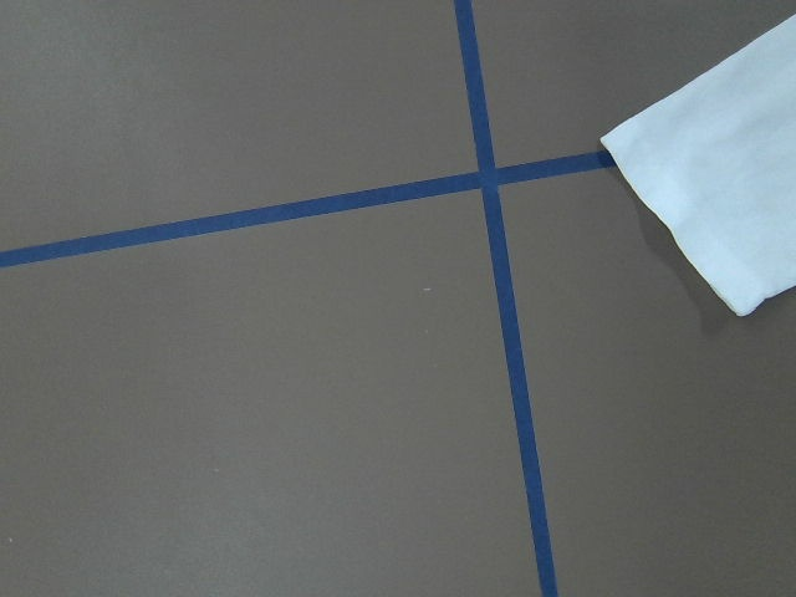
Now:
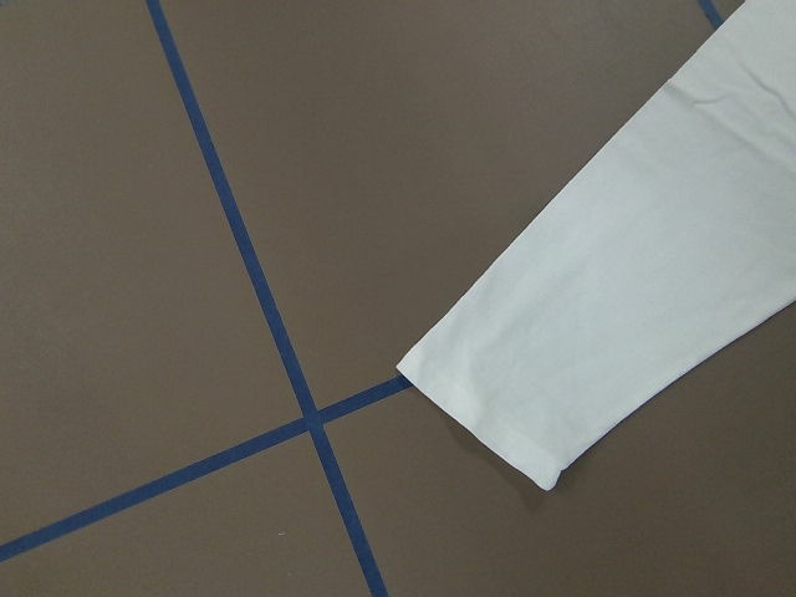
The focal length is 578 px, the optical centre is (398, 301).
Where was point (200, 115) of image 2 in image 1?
out of view
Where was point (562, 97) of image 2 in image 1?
out of view
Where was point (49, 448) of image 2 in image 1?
[195, 139]
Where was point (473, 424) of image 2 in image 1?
[674, 223]
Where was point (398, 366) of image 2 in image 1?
[604, 138]
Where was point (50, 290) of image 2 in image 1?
out of view
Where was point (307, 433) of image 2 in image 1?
[479, 190]
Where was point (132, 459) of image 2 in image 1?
[282, 172]
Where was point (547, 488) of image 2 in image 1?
[741, 313]
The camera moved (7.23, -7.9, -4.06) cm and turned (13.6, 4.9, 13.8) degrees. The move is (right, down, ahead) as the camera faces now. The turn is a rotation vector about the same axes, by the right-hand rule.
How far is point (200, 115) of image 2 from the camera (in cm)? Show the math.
Match in image 1: out of view, so can't triangulate
Depth ~ 43.6 cm
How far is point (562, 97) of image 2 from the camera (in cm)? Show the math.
Match in image 1: out of view, so can't triangulate
Depth ~ 43.6 cm
